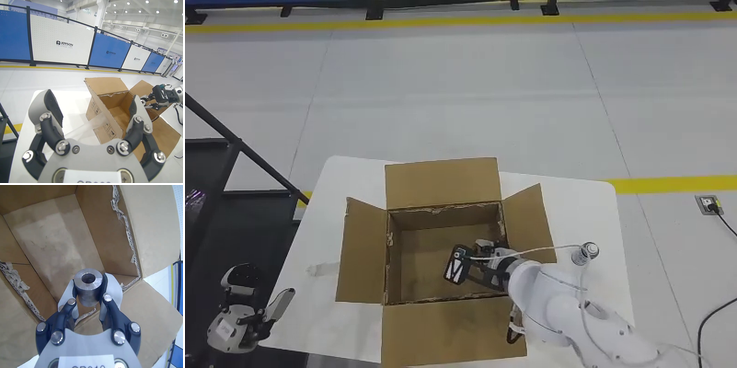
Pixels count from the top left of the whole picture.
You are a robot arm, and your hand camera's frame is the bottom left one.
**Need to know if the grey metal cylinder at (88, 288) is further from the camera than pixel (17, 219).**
No.

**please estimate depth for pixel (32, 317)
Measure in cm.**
Around 12.7 centimeters.

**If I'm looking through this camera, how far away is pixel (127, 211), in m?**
Around 0.171 meters.

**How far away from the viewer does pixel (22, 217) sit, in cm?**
Around 21.9 centimeters.

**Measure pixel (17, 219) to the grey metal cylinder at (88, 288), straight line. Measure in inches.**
Around 11.3 inches.

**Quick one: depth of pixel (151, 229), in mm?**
Around 188 millimeters.

